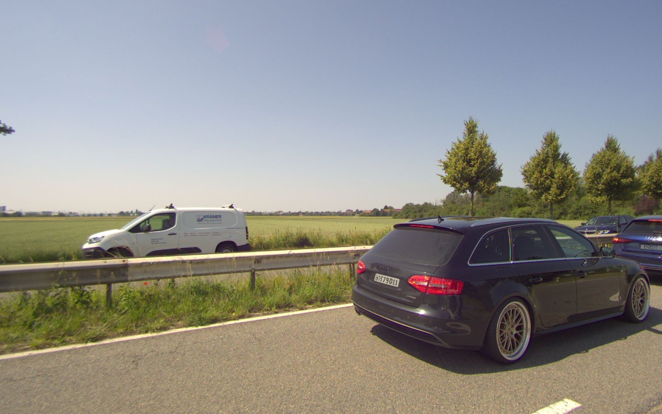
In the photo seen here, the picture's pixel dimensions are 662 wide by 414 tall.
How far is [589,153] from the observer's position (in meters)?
43.8

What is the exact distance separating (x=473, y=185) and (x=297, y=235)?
17459 millimetres

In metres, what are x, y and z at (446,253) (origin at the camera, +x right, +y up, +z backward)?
(1.09, -0.42, -3.43)

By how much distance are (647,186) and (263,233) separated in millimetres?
57706

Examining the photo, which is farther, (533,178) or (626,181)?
(626,181)

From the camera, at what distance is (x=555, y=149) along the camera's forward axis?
36320 millimetres

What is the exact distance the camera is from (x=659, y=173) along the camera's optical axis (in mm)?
47178

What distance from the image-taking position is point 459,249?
3.51 meters

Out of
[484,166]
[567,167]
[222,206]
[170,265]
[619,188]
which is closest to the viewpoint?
[170,265]

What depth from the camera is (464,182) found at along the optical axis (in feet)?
96.3

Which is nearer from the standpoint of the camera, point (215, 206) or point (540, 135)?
point (215, 206)

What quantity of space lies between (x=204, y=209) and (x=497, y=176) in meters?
25.2

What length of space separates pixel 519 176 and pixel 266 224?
3467 cm

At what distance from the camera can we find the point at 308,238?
64.8 ft

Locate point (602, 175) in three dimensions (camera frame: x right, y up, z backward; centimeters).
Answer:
(3131, 344, -4126)

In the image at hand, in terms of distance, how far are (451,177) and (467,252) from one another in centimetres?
2738

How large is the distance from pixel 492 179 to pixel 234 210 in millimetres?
24163

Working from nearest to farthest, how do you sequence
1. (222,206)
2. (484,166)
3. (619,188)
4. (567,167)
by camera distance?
(222,206) < (484,166) < (567,167) < (619,188)

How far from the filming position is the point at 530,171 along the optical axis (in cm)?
3589

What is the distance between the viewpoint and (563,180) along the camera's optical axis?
34.3 meters

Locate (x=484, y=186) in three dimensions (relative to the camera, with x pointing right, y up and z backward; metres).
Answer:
(12.36, 1.56, -28.99)

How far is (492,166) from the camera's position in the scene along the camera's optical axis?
30.4 m
